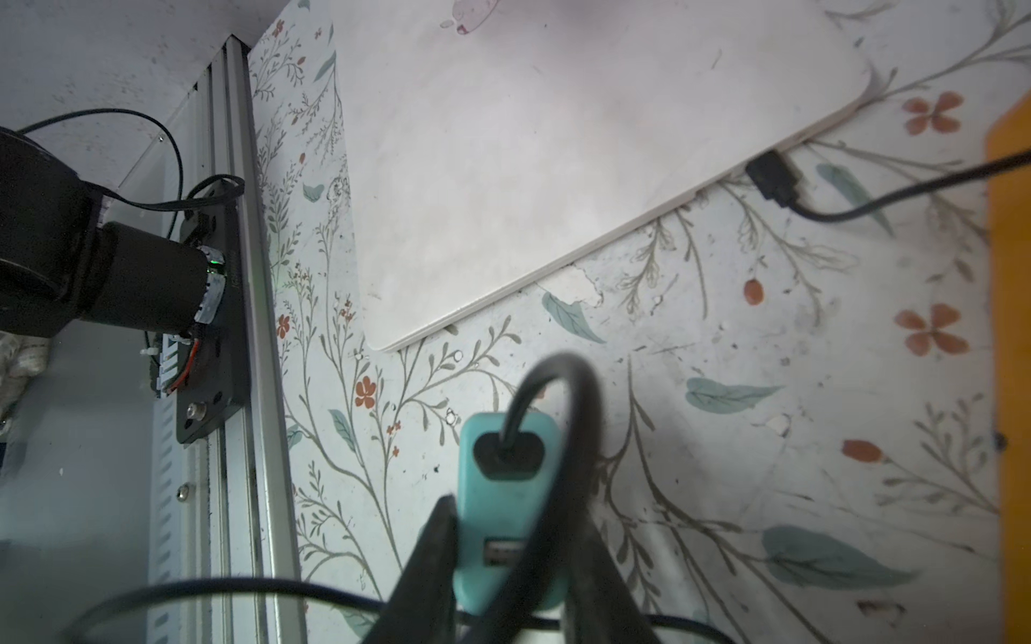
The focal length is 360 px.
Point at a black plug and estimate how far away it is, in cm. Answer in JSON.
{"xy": [768, 168], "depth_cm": 11.7}
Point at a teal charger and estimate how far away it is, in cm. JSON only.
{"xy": [502, 490], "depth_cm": 8.4}
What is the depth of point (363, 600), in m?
0.16
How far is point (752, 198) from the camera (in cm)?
12.7
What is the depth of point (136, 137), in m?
0.46
